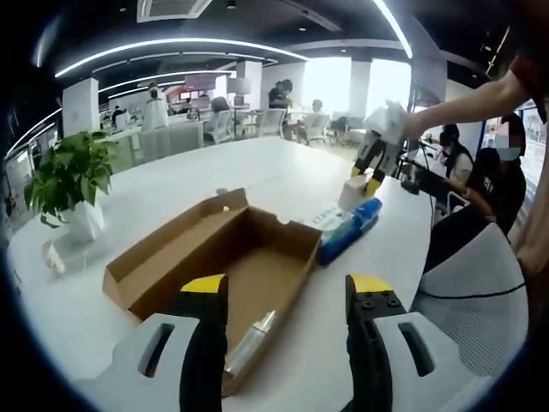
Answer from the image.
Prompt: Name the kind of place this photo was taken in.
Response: An office

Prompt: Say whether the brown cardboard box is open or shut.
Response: Open

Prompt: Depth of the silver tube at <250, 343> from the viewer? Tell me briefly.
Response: 18 cm or so.

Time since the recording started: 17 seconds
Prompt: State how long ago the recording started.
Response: 17 seconds

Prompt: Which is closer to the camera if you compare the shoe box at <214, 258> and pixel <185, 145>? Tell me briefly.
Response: The shoe box at <214, 258> is closest.

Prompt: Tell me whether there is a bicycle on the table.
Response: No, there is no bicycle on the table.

